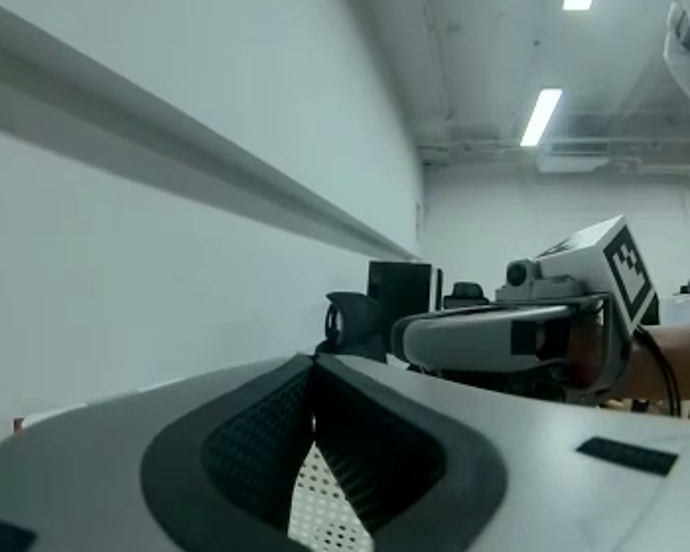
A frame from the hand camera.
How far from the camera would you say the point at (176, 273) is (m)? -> Roughly 0.785m.
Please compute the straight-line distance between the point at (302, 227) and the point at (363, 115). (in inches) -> 38.8in or so.
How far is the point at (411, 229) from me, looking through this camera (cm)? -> I'd estimate 359.9cm.
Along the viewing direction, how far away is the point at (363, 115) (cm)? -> I'd estimate 182.4cm.
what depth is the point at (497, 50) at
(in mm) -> It's 2328mm away.
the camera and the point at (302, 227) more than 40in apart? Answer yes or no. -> Yes.
